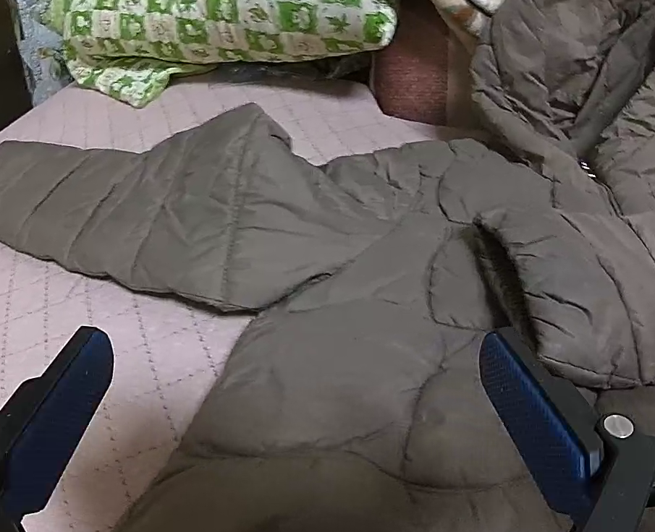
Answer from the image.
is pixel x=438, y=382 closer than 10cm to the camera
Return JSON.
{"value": false}

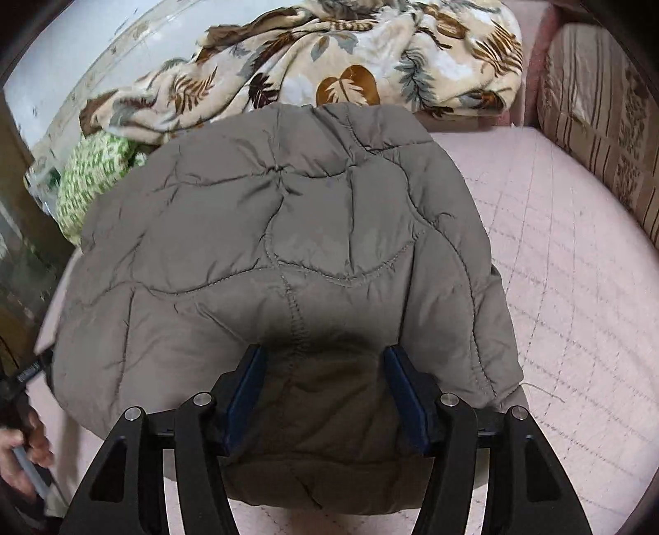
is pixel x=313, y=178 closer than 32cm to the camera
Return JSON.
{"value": true}

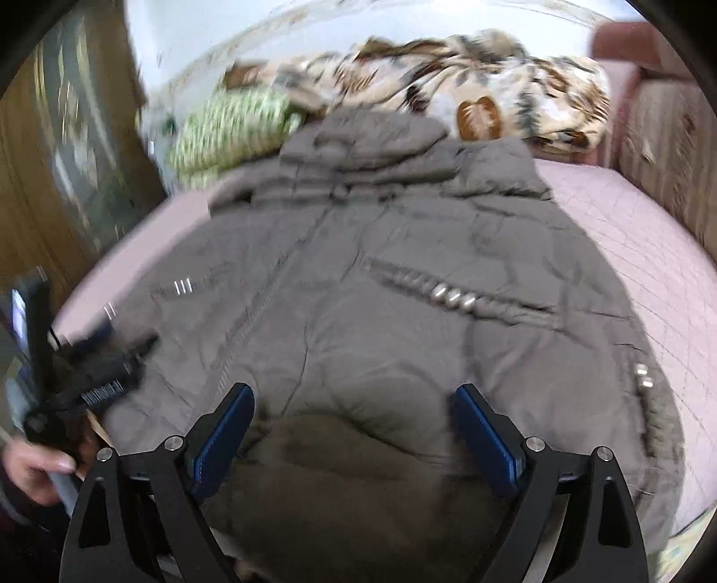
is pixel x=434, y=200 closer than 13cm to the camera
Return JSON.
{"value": false}

